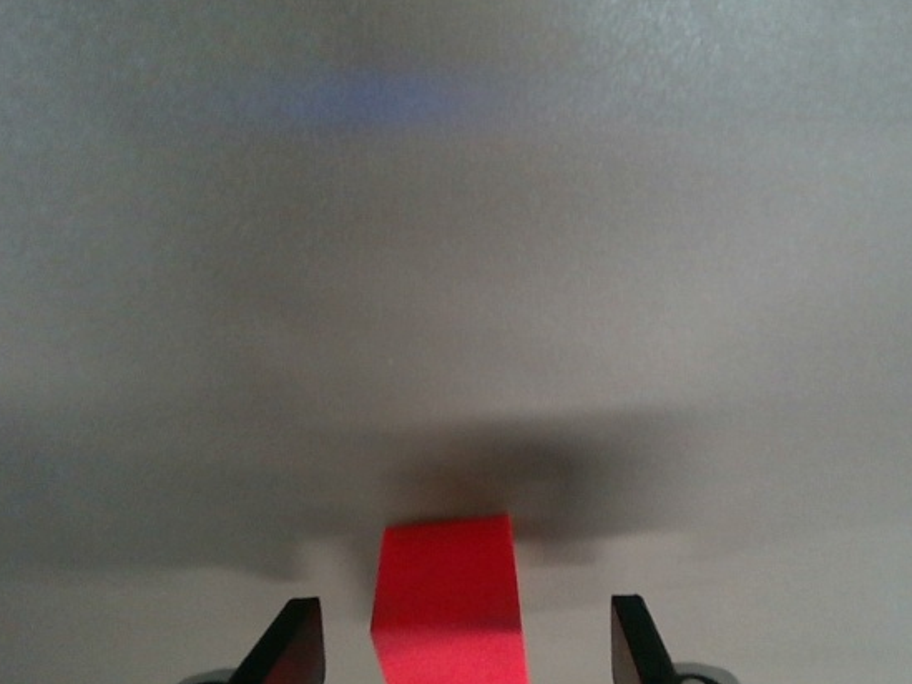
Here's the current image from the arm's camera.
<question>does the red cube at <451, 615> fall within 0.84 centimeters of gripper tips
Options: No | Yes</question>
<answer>No</answer>
